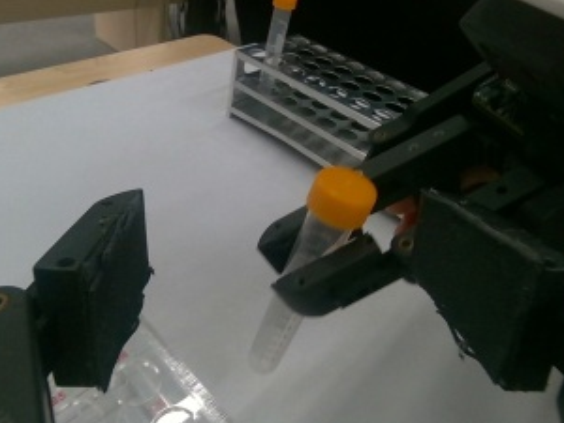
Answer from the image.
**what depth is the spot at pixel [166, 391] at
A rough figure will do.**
15 cm

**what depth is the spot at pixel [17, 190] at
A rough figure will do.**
29 cm

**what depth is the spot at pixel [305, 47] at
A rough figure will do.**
43 cm

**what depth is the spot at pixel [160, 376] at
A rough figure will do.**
15 cm

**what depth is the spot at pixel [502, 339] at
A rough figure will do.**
7 cm

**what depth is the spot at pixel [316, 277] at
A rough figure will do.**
14 cm

